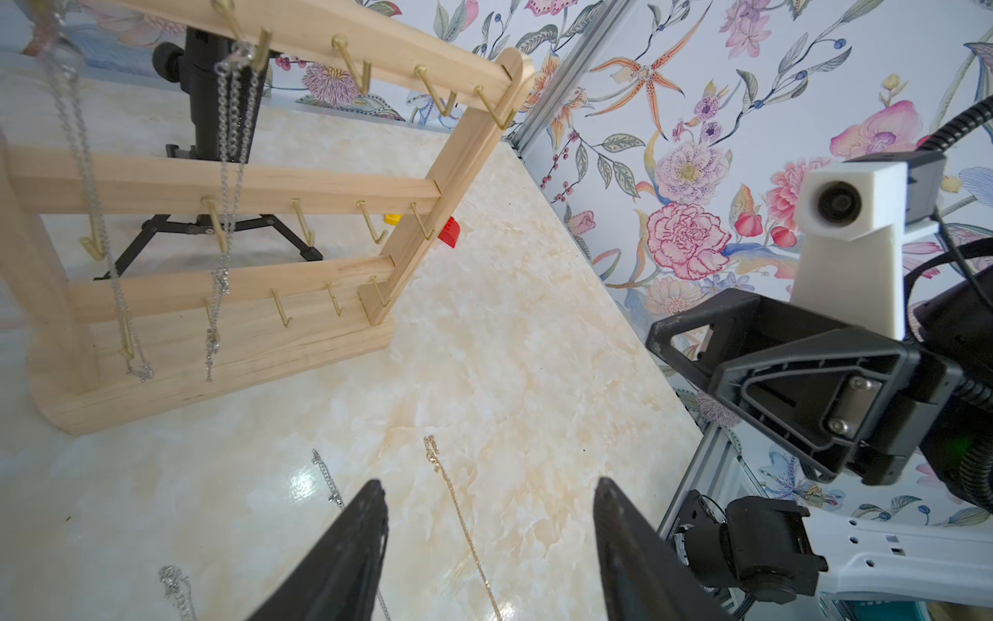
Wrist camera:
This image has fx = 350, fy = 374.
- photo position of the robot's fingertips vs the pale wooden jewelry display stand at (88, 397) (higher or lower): lower
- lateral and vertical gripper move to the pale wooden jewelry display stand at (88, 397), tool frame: left 0.27 m and down 0.07 m
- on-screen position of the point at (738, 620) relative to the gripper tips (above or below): below
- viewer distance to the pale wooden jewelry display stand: 0.23 m
